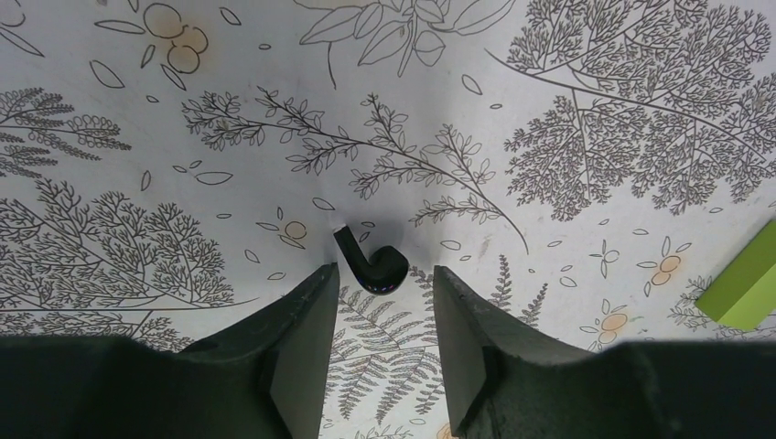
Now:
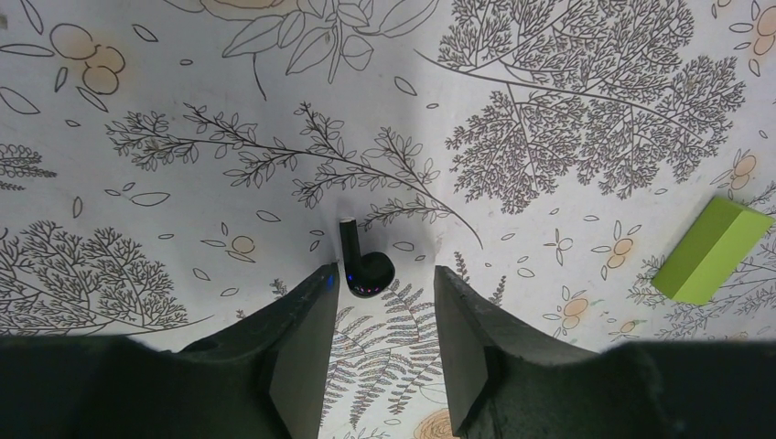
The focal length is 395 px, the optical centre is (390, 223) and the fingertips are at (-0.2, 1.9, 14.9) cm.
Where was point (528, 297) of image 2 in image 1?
[567, 307]
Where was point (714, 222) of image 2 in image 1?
[768, 247]
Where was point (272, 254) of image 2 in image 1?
[321, 242]
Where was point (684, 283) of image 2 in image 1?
[731, 308]
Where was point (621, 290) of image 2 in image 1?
[663, 308]
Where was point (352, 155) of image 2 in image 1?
[412, 149]
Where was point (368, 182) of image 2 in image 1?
[424, 178]
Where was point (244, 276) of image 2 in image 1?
[293, 262]
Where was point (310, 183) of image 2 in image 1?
[368, 174]
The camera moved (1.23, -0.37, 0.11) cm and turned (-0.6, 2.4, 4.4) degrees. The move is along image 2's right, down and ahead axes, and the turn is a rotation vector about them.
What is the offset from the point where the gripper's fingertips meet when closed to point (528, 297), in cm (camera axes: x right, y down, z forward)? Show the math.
In image 1: (567, 307)
Lens distortion: small
With the camera's turn undone = (567, 307) rotated by (0.6, -2.4, -4.4) degrees = (553, 288)
Shift in x = 553 − 528 = 25 px
Pixels from centre = 553 − 390 = 163 px
Depth = (focal length × move right − pixels from centre × move ahead) ÷ shift = (395 × 1.23 − 163 × 0.11) ÷ 25 = (485.85 − 17.93) ÷ 25 = 467.92 ÷ 25 = 18.7 cm
Right of the camera = (x − centre x) × depth ÷ focal length = (528 − 390) × 18.7 ÷ 395 = 6.5 cm
Down from the camera = (y − centre y) × depth ÷ focal length = (297 − 223) × 18.7 ÷ 395 = 3.5 cm
Offset = (right, down, depth) − fingertips = (6.5, 3.5, 18.7) − (-0.2, 1.9, 14.9) = (6.7, 1.6, 3.8) cm
Between the fingers? no
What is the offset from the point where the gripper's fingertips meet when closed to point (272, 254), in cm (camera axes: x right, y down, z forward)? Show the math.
In image 1: (321, 242)
Lens distortion: small
With the camera's turn undone = (321, 242) rotated by (0.6, -2.4, -4.4) degrees = (305, 244)
Shift in x = 305 − 272 = 33 px
Pixels from centre = 305 − 390 = -85 px
Depth = (focal length × move right − pixels from centre × move ahead) ÷ shift = (395 × 1.23 − (-85) × 0.11) ÷ 33 = (485.85 − (-9.35)) ÷ 33 = 495.2 ÷ 33 = 15.0 cm
Right of the camera = (x − centre x) × depth ÷ focal length = (272 − 390) × 15.0 ÷ 395 = -4.5 cm
Down from the camera = (y − centre y) × depth ÷ focal length = (254 − 223) × 15.0 ÷ 395 = 1.2 cm
Offset = (right, down, depth) − fingertips = (-4.5, 1.2, 15.0) − (-0.2, 1.9, 14.9) = (-4.3, -0.7, 0.1) cm
Between the fingers? maybe
